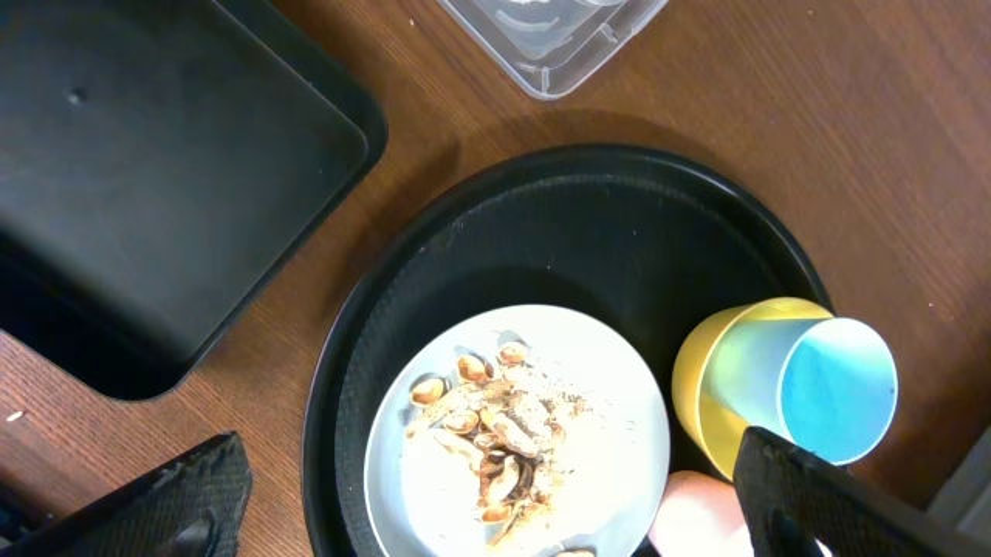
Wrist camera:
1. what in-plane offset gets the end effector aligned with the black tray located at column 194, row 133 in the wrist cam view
left 15.9 centimeters / up 2.5 centimeters
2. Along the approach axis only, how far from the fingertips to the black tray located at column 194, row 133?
approx. 19.9 centimeters
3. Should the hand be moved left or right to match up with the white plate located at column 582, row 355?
right
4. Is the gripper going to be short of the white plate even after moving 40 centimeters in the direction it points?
no
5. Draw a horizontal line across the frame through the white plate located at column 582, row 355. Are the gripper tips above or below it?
below
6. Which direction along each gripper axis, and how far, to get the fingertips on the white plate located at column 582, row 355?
right 5.4 centimeters / down 10.8 centimeters / forward 19.0 centimeters
